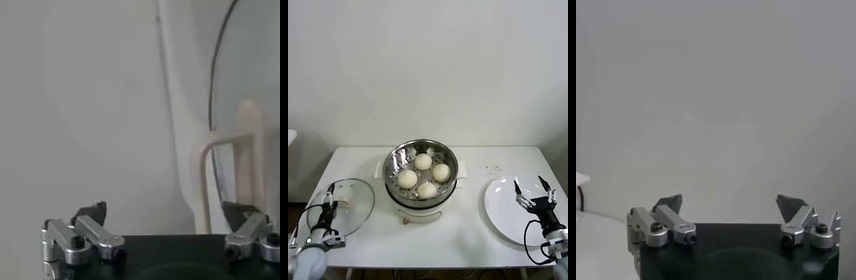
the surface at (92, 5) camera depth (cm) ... 51.5
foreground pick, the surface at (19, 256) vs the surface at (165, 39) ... surface at (165, 39)
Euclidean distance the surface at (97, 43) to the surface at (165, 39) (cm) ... 12.1
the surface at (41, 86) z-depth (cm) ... 53.3
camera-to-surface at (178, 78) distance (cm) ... 46.9
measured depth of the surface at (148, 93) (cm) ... 56.3
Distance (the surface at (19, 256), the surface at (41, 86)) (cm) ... 34.2
